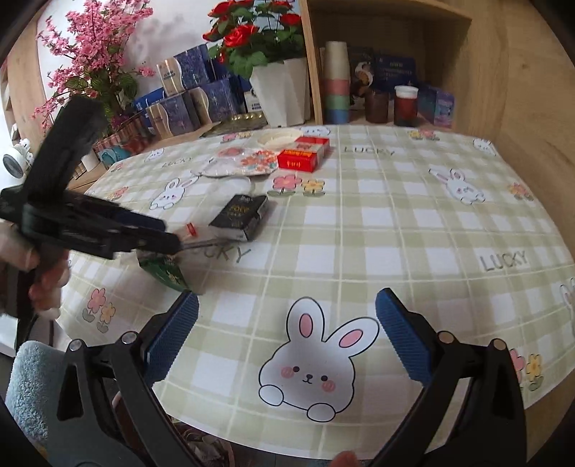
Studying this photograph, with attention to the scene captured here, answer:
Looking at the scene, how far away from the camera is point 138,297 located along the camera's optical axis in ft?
0.66

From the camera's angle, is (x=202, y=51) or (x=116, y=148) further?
(x=116, y=148)

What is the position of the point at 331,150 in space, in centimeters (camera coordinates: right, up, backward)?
(7.7, 14.1, -36.9)

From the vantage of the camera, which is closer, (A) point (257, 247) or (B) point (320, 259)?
(B) point (320, 259)

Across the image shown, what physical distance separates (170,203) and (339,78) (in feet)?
1.56

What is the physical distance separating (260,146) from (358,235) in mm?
277

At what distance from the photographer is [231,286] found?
20.0 centimetres

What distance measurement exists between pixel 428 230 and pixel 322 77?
46.1 cm

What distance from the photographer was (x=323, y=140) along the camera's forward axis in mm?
350

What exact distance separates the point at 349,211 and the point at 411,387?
19.6 centimetres

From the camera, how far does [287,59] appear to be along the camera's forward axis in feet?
1.34

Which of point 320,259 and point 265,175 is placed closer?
point 320,259

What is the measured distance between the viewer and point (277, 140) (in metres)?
0.43

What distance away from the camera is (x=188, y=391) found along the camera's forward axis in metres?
0.13

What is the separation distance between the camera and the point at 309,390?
0.13 metres

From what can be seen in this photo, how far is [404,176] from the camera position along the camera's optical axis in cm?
28.9

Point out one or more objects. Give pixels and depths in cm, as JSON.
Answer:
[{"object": "green packet", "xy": [164, 271], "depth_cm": 17.7}, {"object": "white flower pot", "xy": [280, 90], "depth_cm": 47.4}]

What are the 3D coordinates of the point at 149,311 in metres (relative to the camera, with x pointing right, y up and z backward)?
(-0.144, -0.085, -0.186)
